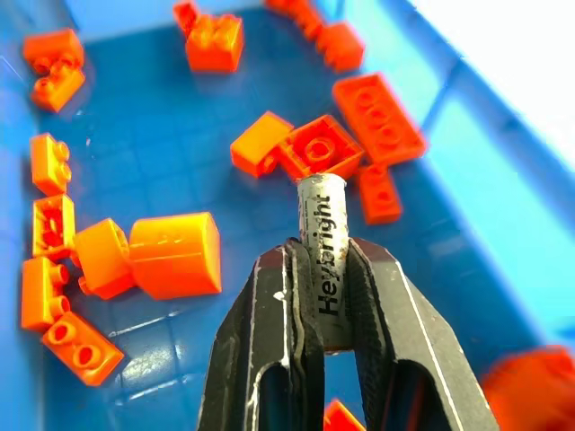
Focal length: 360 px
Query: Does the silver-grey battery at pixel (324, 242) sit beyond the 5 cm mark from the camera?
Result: Yes
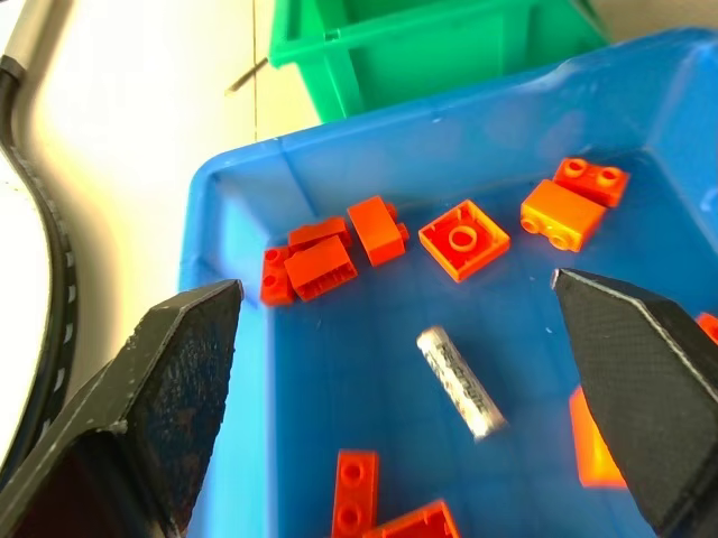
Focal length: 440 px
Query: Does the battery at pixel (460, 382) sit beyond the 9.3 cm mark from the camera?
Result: Yes
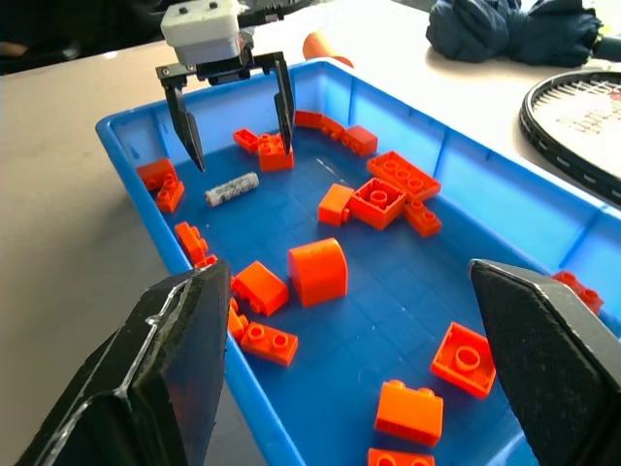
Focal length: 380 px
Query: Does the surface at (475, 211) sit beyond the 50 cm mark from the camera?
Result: No
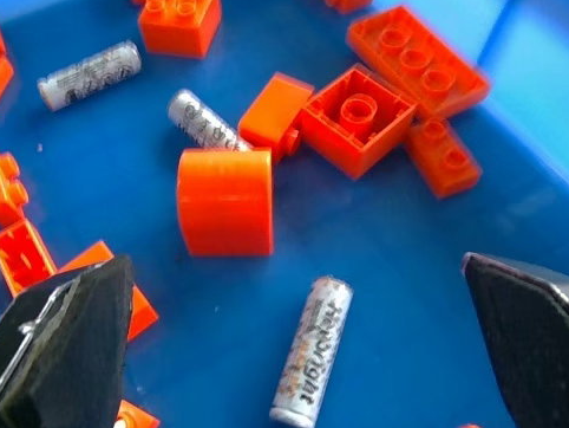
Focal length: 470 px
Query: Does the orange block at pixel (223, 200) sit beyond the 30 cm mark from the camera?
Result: No
